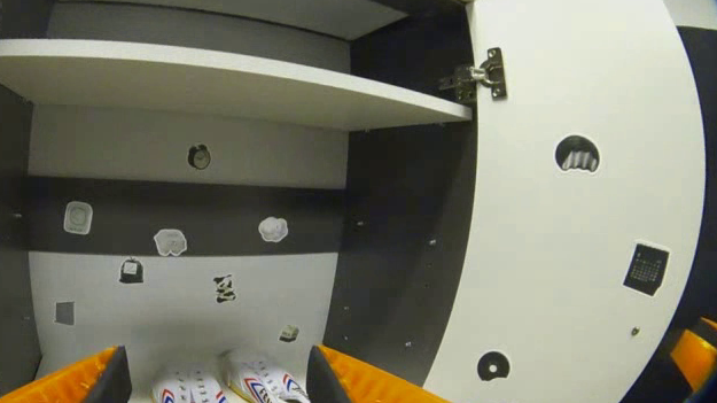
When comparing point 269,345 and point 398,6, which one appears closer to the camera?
point 398,6

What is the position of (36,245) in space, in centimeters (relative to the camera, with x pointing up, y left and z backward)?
(-3.5, 19.9, -16.4)

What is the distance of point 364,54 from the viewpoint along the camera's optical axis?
27.6 centimetres

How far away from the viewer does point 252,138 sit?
9.84 inches

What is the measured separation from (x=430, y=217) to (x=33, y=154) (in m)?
0.254

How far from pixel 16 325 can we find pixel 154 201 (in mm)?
129

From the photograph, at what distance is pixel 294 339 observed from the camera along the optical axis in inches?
11.54

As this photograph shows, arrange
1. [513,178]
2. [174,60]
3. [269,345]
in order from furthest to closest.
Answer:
[269,345], [513,178], [174,60]

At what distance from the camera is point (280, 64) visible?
13.3 centimetres

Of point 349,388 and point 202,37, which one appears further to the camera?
point 202,37

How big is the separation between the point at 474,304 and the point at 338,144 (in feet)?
0.572

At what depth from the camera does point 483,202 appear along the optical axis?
193mm

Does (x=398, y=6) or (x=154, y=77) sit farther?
(x=398, y=6)

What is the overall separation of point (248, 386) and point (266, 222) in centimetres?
13.3

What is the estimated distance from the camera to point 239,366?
8.38 inches

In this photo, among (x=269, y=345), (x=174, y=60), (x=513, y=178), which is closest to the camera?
(x=174, y=60)

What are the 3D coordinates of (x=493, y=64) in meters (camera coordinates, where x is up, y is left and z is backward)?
(0.081, -0.082, -0.182)

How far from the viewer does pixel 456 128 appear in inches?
8.28

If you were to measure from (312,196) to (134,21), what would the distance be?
0.199 metres

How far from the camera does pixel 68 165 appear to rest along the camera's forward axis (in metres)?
0.173

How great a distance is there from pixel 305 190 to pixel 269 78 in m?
0.151

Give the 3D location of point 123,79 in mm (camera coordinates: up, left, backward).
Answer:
(62, 98, -126)

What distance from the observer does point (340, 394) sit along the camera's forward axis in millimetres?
110
